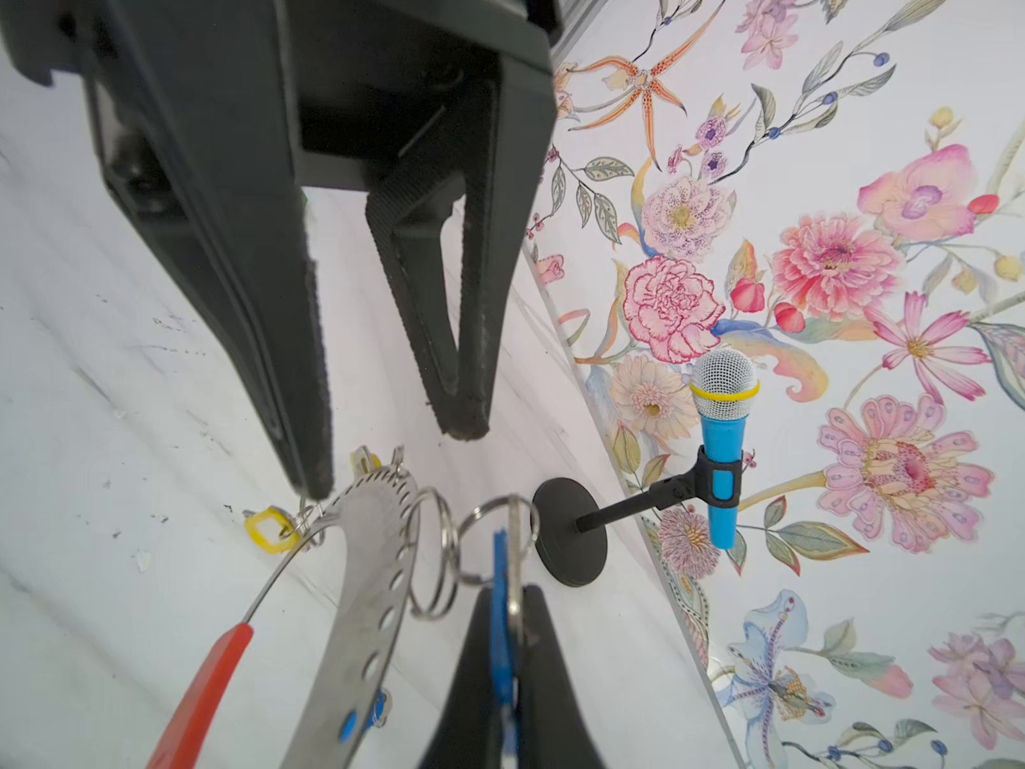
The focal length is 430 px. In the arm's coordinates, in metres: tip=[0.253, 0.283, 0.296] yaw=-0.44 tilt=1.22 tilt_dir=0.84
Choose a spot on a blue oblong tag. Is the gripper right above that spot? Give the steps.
Blue oblong tag: pixel (501, 639)
Where the gripper would land: (220, 680)
Error right in the image ≈ -0.011 m (as if seen from straight overhead; perspective puts the point's pixel right of the landing spot)
Error up in the image ≈ -0.007 m (as if seen from straight overhead; perspective puts the point's pixel above the landing spot)
Image right, in the arm's axes = (cos(yaw), sin(yaw)) = (cos(-0.44), sin(-0.44)) = (0.905, -0.426)
Image up, in the arm's axes = (-sin(yaw), cos(yaw)) = (0.426, 0.905)
Move = error right × image right + error up × image up = -0.011 × (0.905, -0.426) + (-0.007) × (0.426, 0.905) = (-0.013, -0.002) m
Target = tip + move = (0.253, 0.283) + (-0.013, -0.002) = (0.240, 0.281) m
Distance to move = √((-0.013)² + (-0.002)²) = 0.013 m
Lined up (within 0.02 m)? 0.013 < 0.02, so yes
